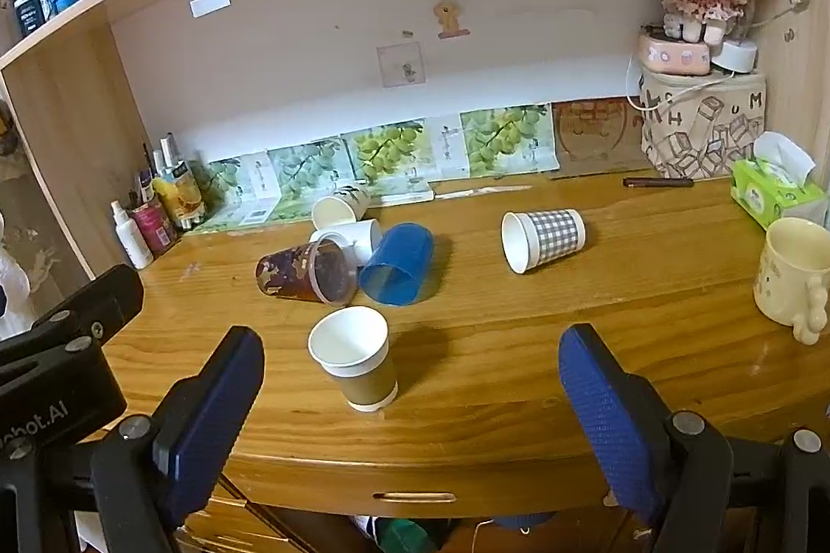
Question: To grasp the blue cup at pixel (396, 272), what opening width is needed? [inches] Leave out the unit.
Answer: 2.6

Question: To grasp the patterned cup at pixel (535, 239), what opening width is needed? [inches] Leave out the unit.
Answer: 2.3

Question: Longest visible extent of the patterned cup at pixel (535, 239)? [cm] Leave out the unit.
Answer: 10.2

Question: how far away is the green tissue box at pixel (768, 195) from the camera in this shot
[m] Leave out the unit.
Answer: 0.448

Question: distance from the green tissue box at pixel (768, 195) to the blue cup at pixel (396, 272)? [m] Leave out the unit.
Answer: 0.486

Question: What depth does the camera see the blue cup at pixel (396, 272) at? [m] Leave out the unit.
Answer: 0.528

